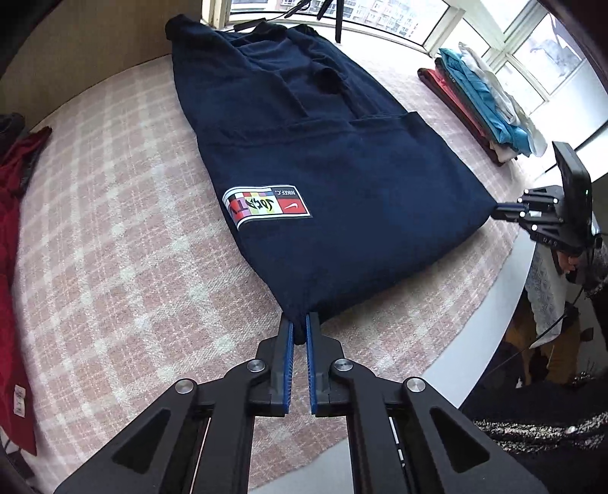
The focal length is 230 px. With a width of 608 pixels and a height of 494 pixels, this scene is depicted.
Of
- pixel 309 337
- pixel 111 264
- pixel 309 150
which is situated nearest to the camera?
pixel 309 337

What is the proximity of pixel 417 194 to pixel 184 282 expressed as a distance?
7.89 inches

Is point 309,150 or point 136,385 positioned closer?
point 136,385

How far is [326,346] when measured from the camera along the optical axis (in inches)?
3.48

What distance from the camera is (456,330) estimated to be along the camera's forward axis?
174 millimetres

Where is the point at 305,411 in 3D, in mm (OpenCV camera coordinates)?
(2, 102, 130)

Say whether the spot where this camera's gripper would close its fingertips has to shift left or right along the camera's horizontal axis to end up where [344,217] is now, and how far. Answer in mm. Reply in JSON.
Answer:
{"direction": "right", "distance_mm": 30}

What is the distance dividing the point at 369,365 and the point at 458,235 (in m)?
0.141

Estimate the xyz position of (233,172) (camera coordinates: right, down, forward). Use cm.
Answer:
(-4.9, -6.1, 15.4)

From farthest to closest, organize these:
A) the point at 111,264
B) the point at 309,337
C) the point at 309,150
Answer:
the point at 309,150 → the point at 111,264 → the point at 309,337

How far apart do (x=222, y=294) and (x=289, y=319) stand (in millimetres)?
51

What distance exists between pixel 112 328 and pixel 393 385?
171mm

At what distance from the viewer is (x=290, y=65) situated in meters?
0.216

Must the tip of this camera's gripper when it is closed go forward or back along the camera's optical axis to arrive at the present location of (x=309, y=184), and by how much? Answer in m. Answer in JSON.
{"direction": "forward", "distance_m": 0.033}

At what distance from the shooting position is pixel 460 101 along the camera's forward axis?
312 mm

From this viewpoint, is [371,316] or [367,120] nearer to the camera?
[371,316]

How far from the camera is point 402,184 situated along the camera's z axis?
18.5 centimetres

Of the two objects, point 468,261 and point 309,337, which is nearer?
point 309,337

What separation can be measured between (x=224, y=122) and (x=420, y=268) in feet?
0.662

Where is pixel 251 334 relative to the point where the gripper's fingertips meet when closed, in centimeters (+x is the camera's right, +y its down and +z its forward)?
(-3.2, 1.5, 0.9)

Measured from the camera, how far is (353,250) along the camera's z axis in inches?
5.88

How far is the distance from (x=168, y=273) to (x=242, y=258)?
0.174ft

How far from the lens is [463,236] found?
0.184 m

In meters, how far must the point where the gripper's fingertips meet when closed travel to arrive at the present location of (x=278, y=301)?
0.017

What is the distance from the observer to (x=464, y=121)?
1.050 ft

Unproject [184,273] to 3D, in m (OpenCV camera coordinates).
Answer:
(-0.078, 0.011, 0.141)

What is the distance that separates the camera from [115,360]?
110 millimetres
